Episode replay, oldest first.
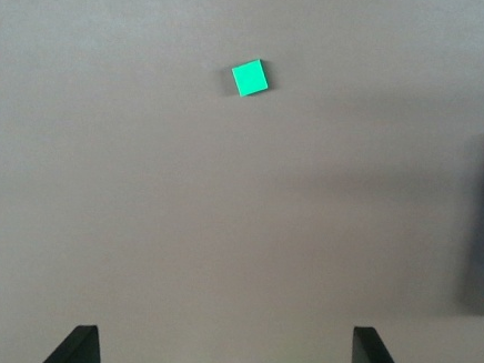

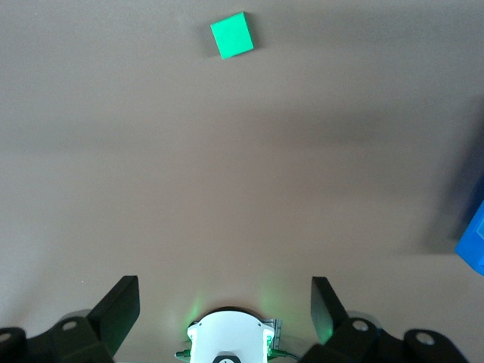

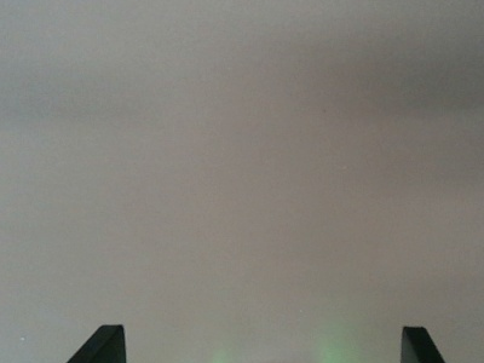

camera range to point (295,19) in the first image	52.4 cm.
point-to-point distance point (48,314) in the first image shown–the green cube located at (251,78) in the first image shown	47.8 cm.
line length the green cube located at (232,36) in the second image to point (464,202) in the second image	41.5 cm.
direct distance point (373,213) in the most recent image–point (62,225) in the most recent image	28.8 cm.
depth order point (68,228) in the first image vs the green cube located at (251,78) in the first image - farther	Point (68,228) in the first image.
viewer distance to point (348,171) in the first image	57.5 cm.
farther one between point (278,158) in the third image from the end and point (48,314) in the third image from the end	Point (48,314) in the third image from the end.
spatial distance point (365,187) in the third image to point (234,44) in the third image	16.2 cm.
